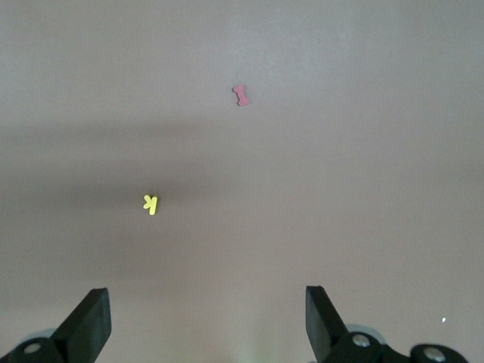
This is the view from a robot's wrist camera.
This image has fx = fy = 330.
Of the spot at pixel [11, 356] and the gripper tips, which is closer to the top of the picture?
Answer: the gripper tips
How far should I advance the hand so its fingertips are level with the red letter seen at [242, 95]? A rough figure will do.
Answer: 40 cm
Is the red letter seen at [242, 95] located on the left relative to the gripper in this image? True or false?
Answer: false
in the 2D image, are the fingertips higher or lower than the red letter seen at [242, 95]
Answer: lower
